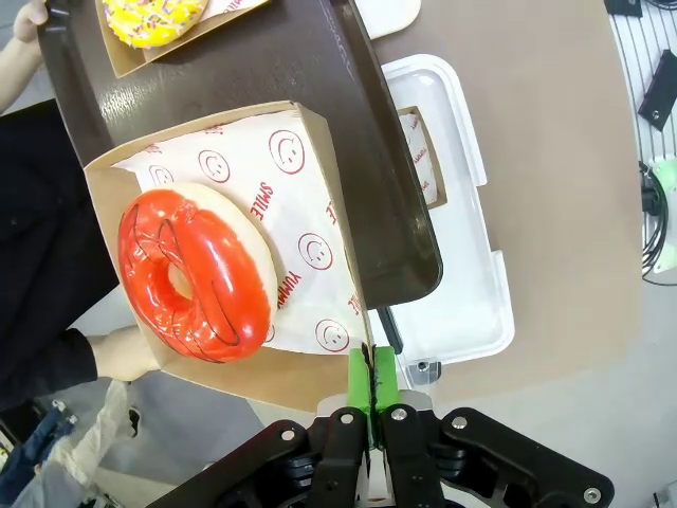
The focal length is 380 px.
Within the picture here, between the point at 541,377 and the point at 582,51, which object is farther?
the point at 541,377

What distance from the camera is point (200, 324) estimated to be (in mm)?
167

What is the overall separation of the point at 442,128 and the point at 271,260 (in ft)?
1.21

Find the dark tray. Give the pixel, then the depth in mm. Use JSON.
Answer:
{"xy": [349, 139], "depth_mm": 253}

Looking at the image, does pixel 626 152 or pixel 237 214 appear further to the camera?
pixel 626 152

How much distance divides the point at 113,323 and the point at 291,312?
242.4 centimetres

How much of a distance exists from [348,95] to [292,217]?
0.12 metres

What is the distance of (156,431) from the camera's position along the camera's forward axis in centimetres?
269.5

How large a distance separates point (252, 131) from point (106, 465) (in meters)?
5.00

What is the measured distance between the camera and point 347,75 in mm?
232

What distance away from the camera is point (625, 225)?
46.4 cm

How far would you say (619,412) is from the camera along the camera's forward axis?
1.53 m

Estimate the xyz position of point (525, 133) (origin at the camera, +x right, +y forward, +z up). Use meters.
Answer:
(0.246, 0.445, 0.164)

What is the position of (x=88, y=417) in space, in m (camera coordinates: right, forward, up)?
(-2.457, 2.992, -1.561)

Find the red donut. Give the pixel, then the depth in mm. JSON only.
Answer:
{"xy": [196, 271], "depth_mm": 153}

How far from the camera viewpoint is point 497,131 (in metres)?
0.45

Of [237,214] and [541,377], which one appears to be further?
[541,377]

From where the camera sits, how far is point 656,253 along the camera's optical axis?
1.855ft

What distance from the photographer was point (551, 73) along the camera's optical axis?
0.40 meters
